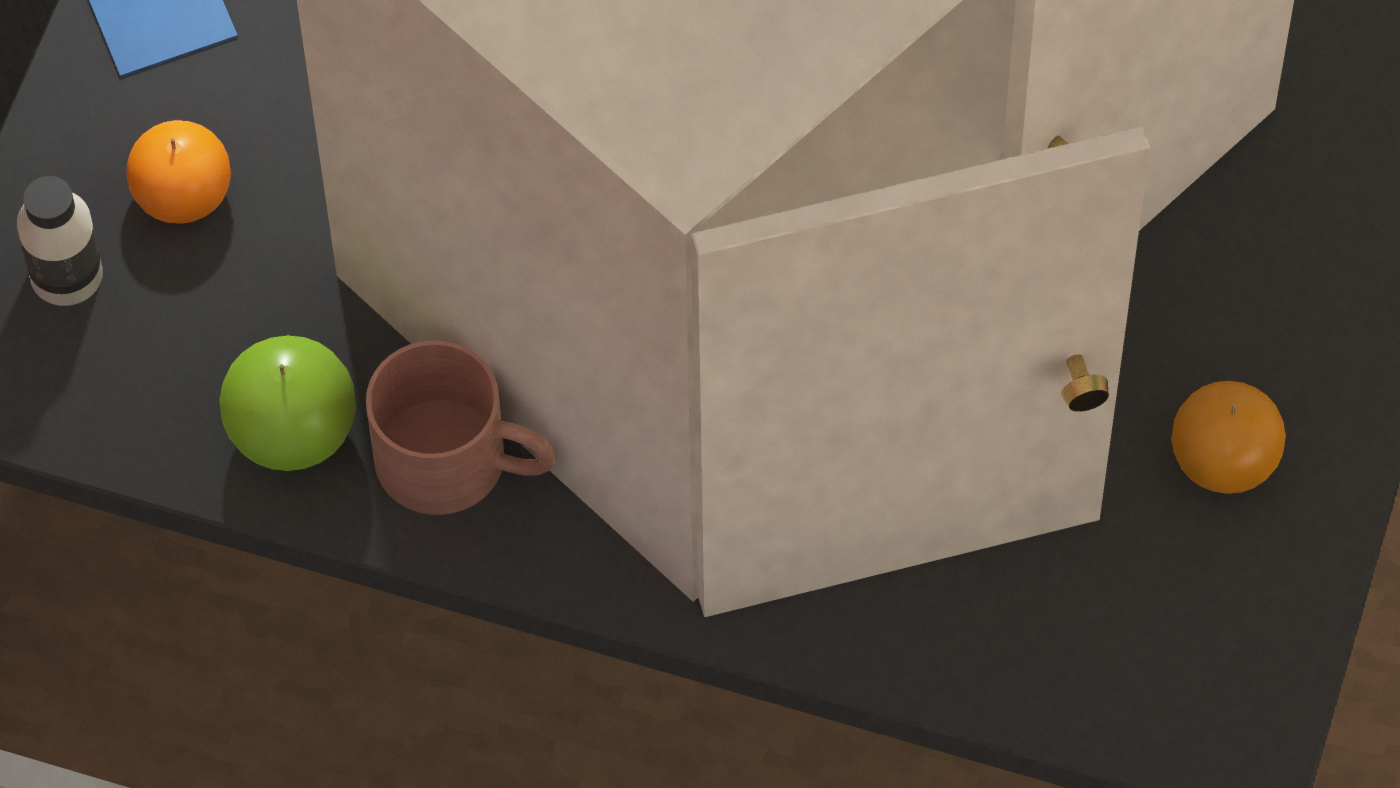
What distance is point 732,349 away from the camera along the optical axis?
111.21 inches

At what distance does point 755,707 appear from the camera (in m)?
3.769

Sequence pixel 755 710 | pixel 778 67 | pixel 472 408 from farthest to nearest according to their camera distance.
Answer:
1. pixel 755 710
2. pixel 472 408
3. pixel 778 67

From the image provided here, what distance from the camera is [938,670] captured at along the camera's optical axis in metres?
3.103

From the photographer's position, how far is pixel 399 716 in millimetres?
3768

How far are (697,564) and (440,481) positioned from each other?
0.165m

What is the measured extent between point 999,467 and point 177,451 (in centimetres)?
51.6

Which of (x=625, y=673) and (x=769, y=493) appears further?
(x=625, y=673)

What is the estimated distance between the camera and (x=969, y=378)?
2.932 m

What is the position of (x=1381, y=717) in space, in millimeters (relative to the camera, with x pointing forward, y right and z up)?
(3761, 497, -236)

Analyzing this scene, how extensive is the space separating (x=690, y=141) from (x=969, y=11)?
0.353m

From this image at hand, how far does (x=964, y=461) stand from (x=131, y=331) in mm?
550

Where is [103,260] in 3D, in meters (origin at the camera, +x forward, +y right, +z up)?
(3.240, -0.375, 0.084)

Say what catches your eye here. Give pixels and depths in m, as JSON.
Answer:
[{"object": "mug", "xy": [443, 429], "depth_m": 3.177}]

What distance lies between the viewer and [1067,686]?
10.163 ft

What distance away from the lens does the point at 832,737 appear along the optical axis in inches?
147.92

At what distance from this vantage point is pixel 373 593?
12.514 ft

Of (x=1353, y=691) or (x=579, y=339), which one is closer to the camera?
(x=579, y=339)
